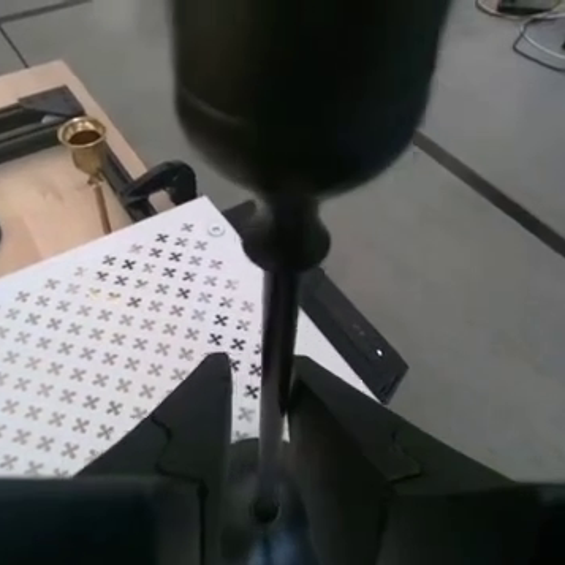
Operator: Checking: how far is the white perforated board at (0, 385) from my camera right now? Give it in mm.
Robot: ~233 millimeters.
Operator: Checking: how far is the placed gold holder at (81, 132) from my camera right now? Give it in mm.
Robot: ~355 millimeters.
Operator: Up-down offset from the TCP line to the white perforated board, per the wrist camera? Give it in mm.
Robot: Down 68 millimeters.
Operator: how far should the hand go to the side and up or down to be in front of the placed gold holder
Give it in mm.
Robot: Left 101 millimeters and up 32 millimeters.
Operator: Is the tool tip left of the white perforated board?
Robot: Nope.
